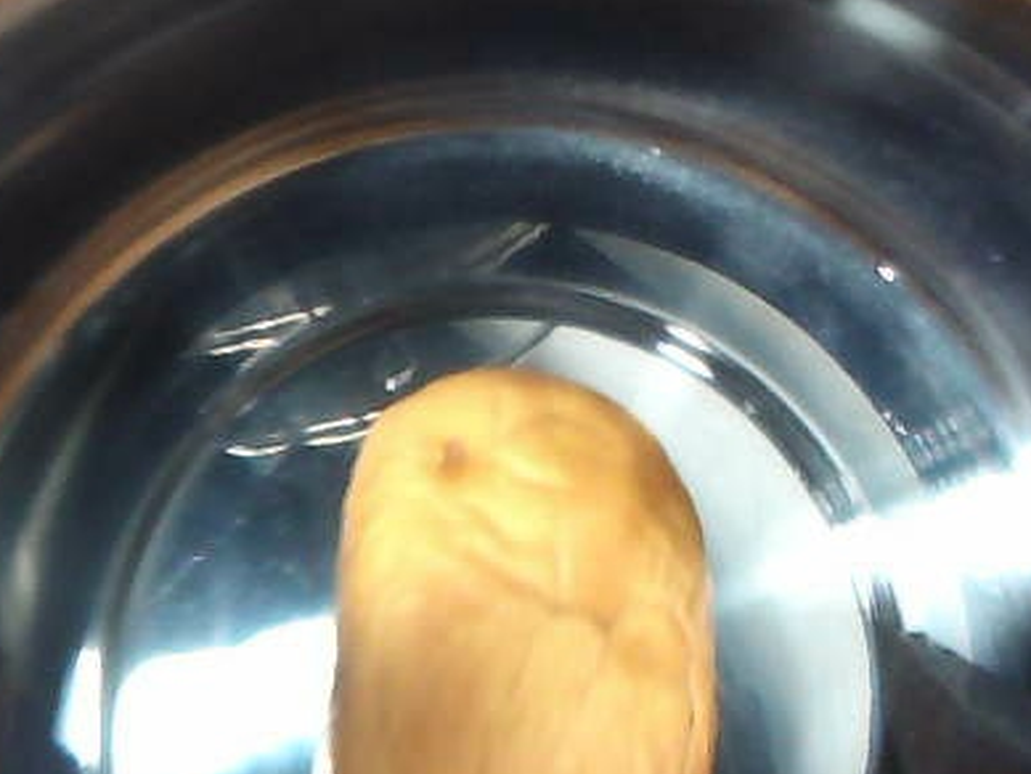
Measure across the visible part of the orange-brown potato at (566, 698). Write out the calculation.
Real size ~ 4.7 cm
Edges: (329, 698), (716, 698)
Size in pixels = 716 - 329 = 387 px
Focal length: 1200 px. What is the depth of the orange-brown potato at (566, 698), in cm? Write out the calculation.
Depth = focal length * real size / size in pixels = 1200 * 4.7 / 387 = 14.6 cm
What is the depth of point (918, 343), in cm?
18.1
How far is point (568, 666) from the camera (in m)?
0.139
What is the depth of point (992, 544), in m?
0.184
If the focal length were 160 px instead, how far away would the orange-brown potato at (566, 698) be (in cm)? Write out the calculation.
Depth = focal length * real size / size in pixels = 160 * 4.7 / 387 = 1.9 cm
